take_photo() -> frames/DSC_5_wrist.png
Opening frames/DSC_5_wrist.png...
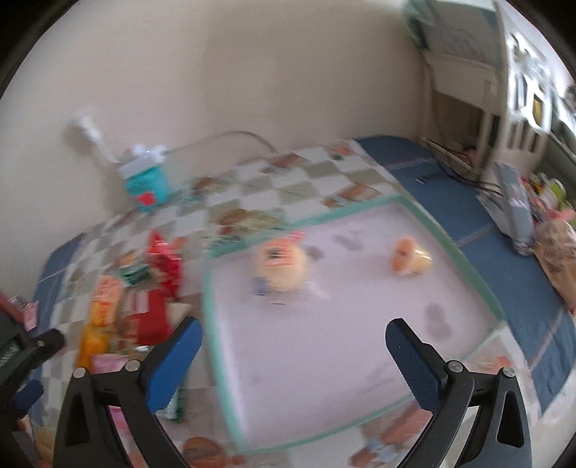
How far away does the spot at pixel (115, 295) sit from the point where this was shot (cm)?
25.6cm
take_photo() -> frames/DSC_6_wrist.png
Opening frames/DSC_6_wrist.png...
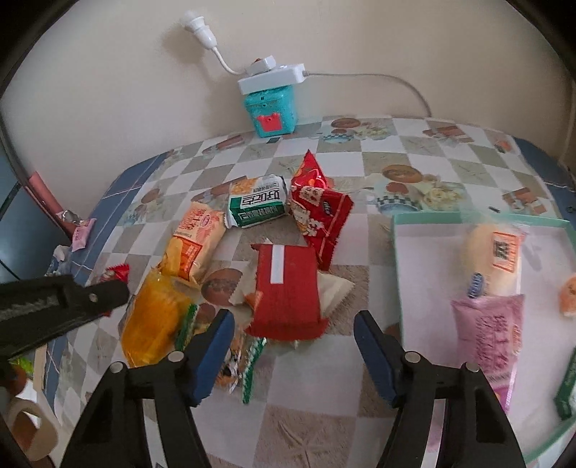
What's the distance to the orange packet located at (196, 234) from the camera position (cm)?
21.3cm
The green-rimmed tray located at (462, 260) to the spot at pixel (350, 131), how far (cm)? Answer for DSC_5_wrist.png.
44.2cm
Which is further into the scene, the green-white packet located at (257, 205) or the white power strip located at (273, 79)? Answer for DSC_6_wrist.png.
the white power strip
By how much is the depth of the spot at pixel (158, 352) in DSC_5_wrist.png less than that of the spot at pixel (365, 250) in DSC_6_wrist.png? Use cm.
12.2cm
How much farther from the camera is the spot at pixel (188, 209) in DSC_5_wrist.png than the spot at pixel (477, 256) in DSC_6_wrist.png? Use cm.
28.1cm
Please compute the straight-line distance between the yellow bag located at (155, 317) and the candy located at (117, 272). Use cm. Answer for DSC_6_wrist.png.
5.1cm
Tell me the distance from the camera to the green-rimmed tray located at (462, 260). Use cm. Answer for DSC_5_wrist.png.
21.4cm
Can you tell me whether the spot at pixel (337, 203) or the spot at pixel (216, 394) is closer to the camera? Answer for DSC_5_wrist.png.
the spot at pixel (216, 394)
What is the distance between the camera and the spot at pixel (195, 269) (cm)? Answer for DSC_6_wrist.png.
19.8cm
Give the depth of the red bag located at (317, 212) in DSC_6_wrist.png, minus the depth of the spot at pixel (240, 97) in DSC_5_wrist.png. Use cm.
-21.3cm
